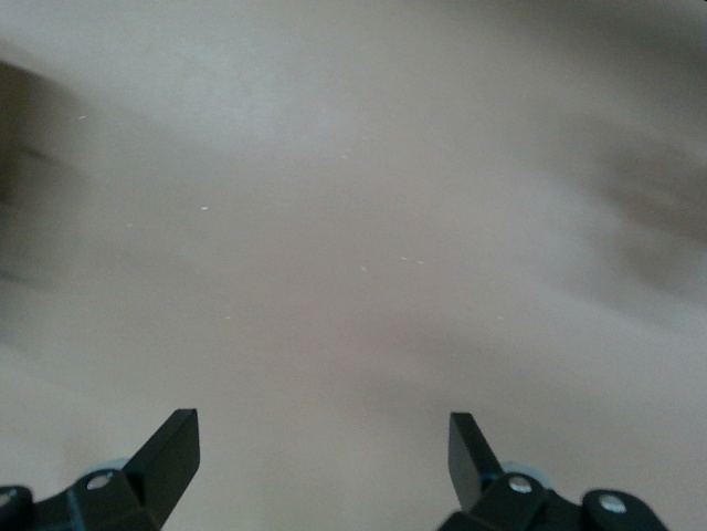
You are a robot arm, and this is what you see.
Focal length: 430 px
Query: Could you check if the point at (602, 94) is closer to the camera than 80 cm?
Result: yes
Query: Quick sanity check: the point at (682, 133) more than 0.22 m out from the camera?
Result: yes
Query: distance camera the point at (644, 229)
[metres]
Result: 0.540
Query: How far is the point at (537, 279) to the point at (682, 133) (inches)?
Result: 9.7
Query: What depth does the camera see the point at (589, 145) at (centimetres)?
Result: 52.5
